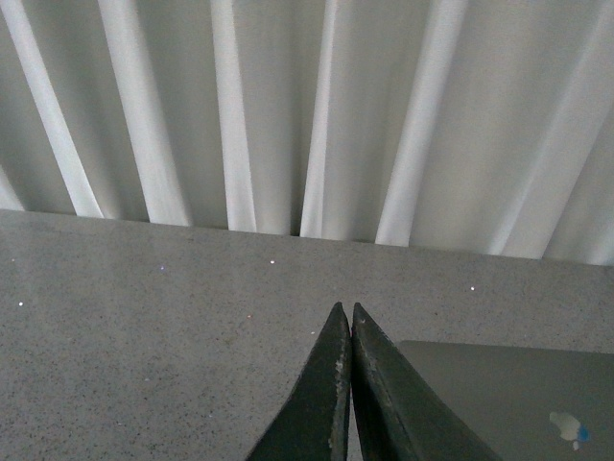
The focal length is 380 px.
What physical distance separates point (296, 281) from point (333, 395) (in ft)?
1.609

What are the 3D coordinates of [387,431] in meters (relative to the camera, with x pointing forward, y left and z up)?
(0.065, -0.014, -0.033)

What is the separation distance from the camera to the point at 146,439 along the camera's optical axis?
350 mm

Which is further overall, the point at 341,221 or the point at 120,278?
the point at 341,221

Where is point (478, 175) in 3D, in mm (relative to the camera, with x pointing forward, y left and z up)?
(596, -267, 95)

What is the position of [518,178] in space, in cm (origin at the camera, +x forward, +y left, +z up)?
(56.6, -31.5, 8.6)

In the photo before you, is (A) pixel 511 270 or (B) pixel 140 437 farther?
(A) pixel 511 270

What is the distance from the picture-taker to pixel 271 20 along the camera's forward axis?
0.475m

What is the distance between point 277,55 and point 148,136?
9.19 inches

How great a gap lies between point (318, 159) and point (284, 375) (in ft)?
1.001

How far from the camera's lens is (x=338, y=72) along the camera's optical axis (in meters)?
0.490

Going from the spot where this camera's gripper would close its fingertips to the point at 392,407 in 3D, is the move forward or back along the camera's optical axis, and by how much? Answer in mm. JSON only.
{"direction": "back", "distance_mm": 37}

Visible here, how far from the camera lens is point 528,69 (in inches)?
19.43

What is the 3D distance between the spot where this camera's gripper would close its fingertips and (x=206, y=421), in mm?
326

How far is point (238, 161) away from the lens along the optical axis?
0.576 metres

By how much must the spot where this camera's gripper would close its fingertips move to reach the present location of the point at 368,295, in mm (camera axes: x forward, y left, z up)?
(436, -78, -62)

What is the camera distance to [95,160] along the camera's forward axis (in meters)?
0.648

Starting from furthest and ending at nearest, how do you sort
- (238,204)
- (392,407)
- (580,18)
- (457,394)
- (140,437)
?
1. (238,204)
2. (580,18)
3. (457,394)
4. (140,437)
5. (392,407)

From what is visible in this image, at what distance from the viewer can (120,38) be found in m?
0.507

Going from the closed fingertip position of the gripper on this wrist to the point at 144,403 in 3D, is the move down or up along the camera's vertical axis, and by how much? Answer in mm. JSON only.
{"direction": "down", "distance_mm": 147}

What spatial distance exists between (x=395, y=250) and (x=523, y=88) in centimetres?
29.3

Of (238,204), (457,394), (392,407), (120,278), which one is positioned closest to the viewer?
(392,407)

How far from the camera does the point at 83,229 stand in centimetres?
65.5

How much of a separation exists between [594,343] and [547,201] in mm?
209

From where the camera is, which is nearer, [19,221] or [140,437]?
[140,437]

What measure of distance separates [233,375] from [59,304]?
0.267 meters

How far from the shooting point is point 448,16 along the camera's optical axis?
0.438m
